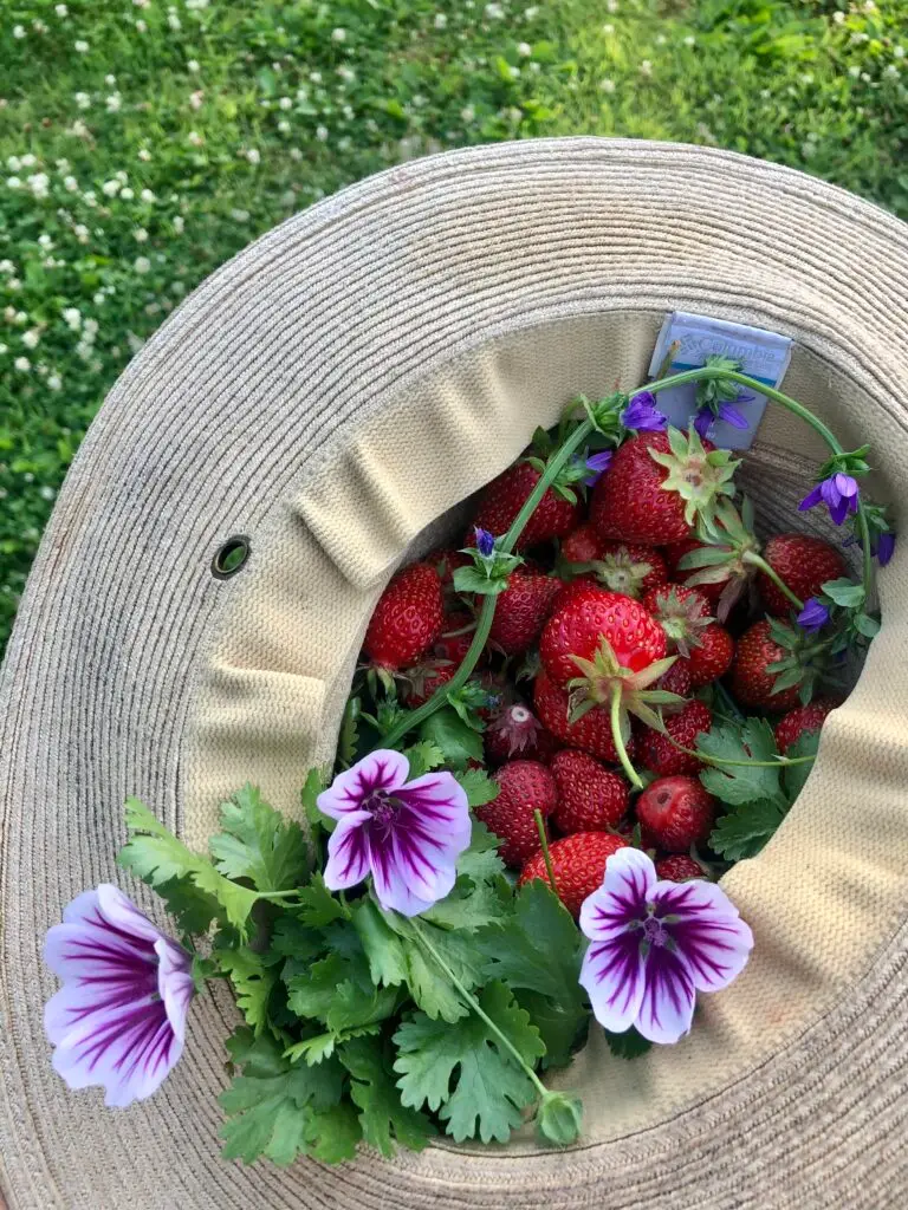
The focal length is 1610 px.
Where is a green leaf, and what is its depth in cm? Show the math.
Position in the image: (474, 1066)
Endpoints: (401, 1093), (542, 1042)
Apparent size = √((542 - 401)² + (1093 - 1042)²) = 150 px
Physical size ≈ 3.6 cm
Distance from the camera = focal length × physical size / apparent size = 1610 × 3.6 / 150 = 38.6 cm
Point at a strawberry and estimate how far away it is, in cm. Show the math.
Position in the image: (660, 488)
Endpoints: (591, 521), (727, 454)
Apparent size = √((727 - 591)² + (521 - 454)²) = 152 px
Physical size ≈ 4.2 cm
Distance from the camera = focal length × physical size / apparent size = 1610 × 4.2 / 152 = 44.5 cm
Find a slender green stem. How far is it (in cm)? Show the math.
Position in the image: (475, 1006)
Endpoints: (410, 921), (546, 1093)
Apparent size = √((546 - 410)² + (1093 - 921)²) = 219 px
Physical size ≈ 5.3 cm
Distance from the camera = focal length × physical size / apparent size = 1610 × 5.3 / 219 = 39.0 cm
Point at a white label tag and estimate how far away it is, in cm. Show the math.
Position in the image: (726, 344)
Endpoints: (659, 338), (765, 396)
Apparent size = √((765 - 659)² + (396 - 338)²) = 121 px
Physical size ≈ 3.4 cm
Distance from the camera = focal length × physical size / apparent size = 1610 × 3.4 / 121 = 45.2 cm
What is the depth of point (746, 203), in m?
0.454
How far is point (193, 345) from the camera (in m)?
0.447
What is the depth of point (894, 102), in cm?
60.0
